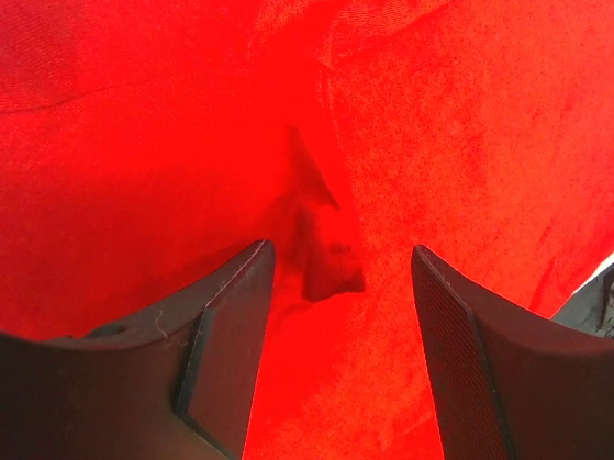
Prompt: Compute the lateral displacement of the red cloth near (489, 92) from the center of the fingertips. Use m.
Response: Right: 0.067 meters.

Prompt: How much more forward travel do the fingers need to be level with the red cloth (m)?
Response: 0.080 meters.

